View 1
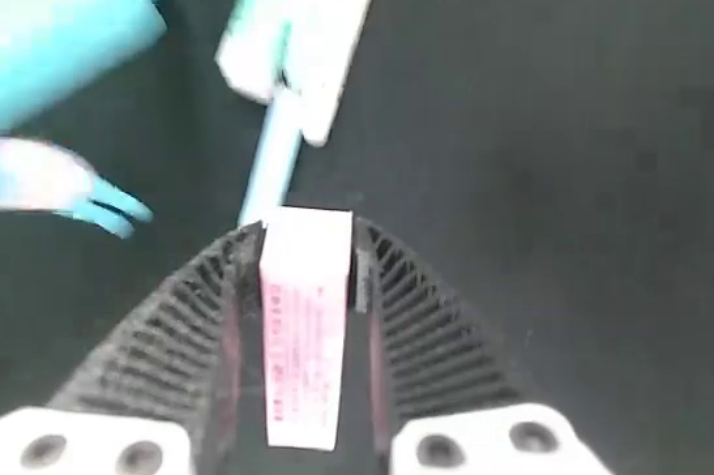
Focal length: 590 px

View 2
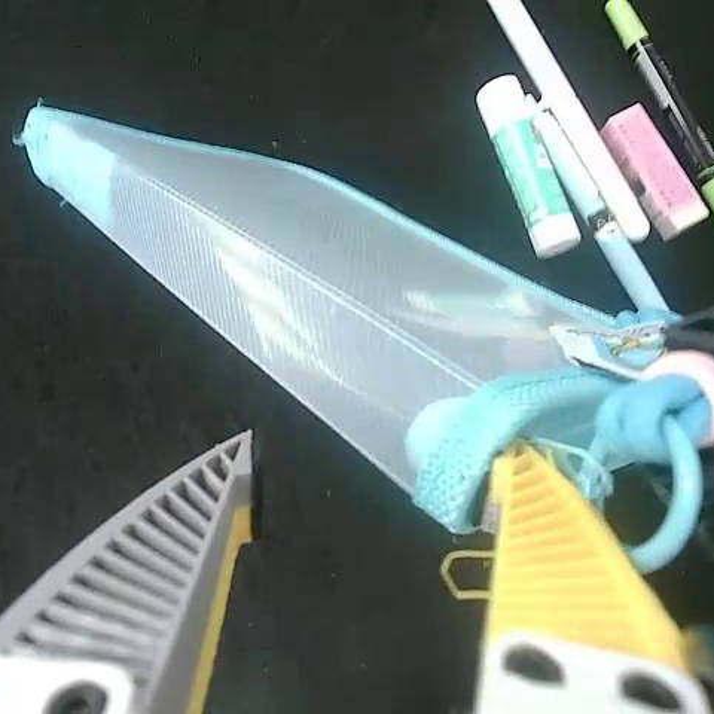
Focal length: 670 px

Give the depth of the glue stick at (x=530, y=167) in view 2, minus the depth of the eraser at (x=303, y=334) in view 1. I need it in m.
0.134
